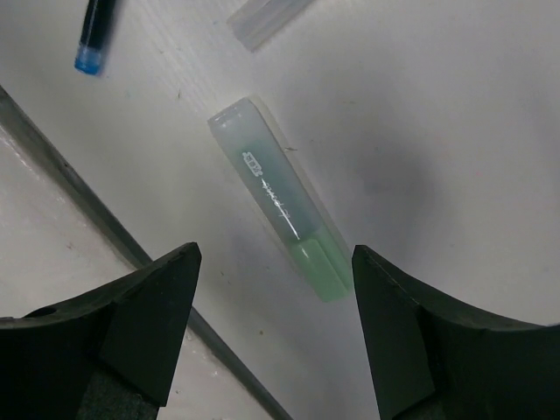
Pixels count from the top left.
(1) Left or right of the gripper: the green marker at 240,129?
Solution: left
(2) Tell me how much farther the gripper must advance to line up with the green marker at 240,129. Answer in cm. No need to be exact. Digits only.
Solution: 5
